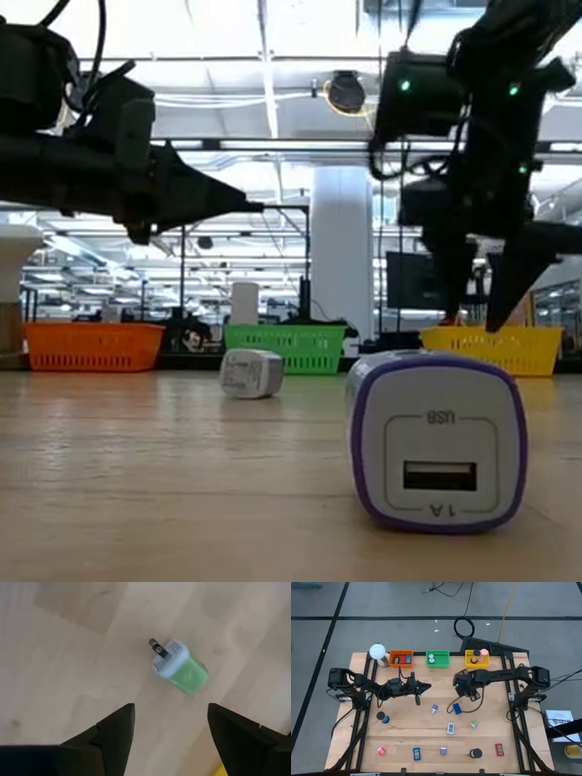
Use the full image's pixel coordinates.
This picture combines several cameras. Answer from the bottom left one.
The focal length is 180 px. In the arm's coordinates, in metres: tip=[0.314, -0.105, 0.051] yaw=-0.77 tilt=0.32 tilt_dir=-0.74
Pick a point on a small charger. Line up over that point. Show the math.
Small charger: pixel (179, 667)
Going straight down, the gripper lands at: (146, 680)
Gap right in the image ~ 0.017 m
Gap up in the image ~ 0.020 m
Image right, in the arm's axes = (cos(yaw), sin(yaw)) = (cos(-0.77), sin(-0.77)) = (0.718, -0.696)
Image up, in the arm's axes = (-sin(yaw), cos(yaw)) = (0.696, 0.718)
Move = gap right * image right + gap up * image up = 0.017 * (0.718, -0.696) + 0.020 * (0.696, 0.718) = (0.026, 0.003) m
Target = tip + move = (0.314, -0.105) + (0.026, 0.003) = (0.340, -0.102) m
Distance to move = sqrt(0.026**2 + 0.003**2) = 0.026 m
Already lined up (within 0.02 m)? 0.026 >= 0.02, so no
